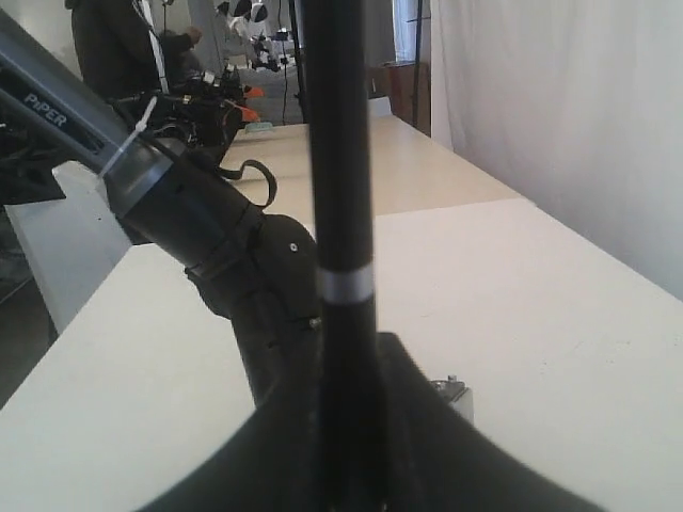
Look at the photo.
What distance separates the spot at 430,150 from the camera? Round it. Approximately 159 cm
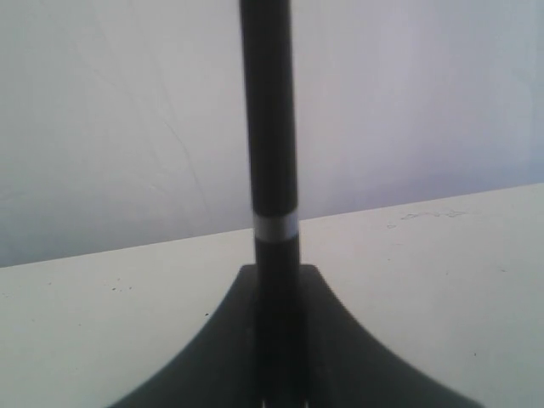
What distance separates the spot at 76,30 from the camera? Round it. Approximately 49 cm
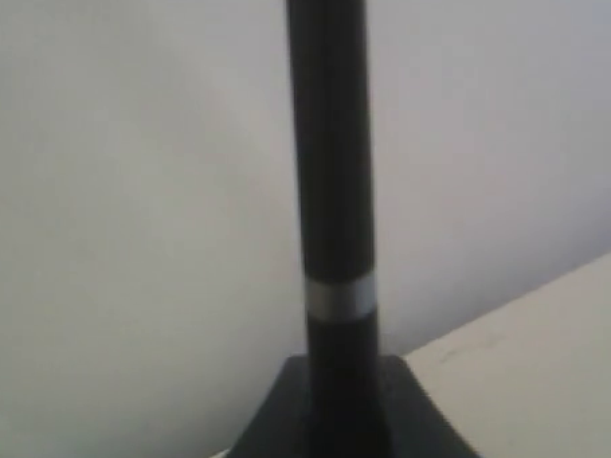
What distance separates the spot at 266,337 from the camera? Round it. Approximately 76 cm
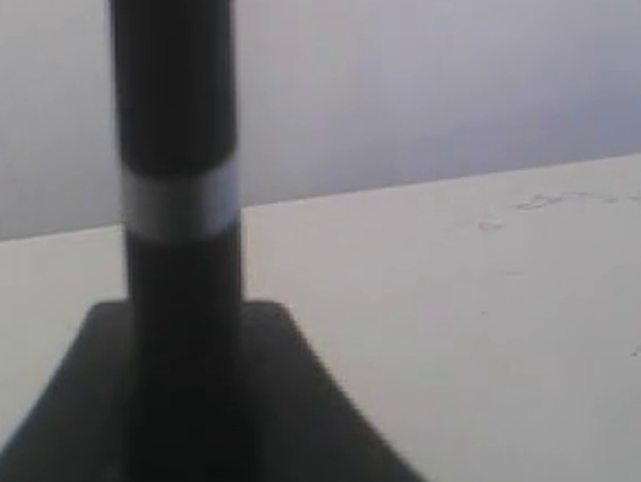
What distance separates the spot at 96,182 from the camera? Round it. Approximately 61 cm
